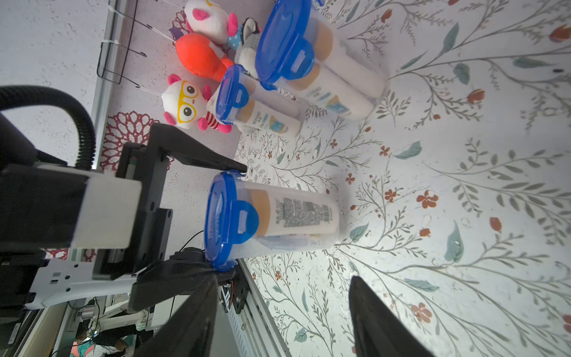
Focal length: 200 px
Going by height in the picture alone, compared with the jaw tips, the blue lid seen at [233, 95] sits higher.
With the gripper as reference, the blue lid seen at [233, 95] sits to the left.
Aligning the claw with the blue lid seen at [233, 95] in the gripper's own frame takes 78 mm left and 53 mm up.
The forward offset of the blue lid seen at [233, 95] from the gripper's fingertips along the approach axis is 253 mm.
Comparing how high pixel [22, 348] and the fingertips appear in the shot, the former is lower.
